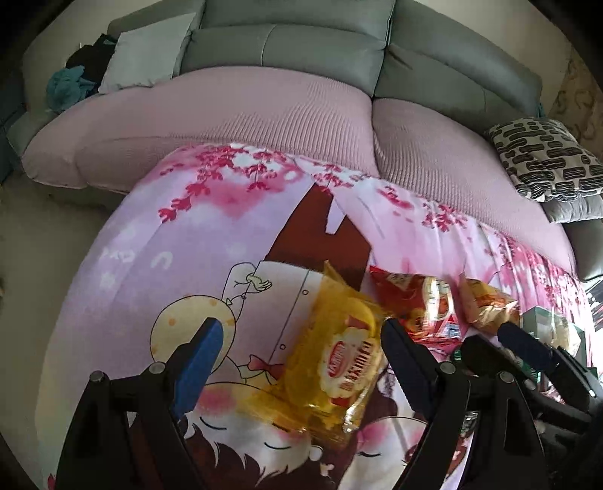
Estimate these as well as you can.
In this image, the depth of the spot at pixel (341, 324) is roughly 124 mm.
Between the spot at pixel (439, 118) and the spot at pixel (314, 291), the one that lies farther from the camera is the spot at pixel (439, 118).
Between the spot at pixel (178, 239) and the spot at pixel (371, 77), the one that lies farther from the camera is the spot at pixel (371, 77).
Looking through the camera, the spot at pixel (169, 265) is about 169 mm away.
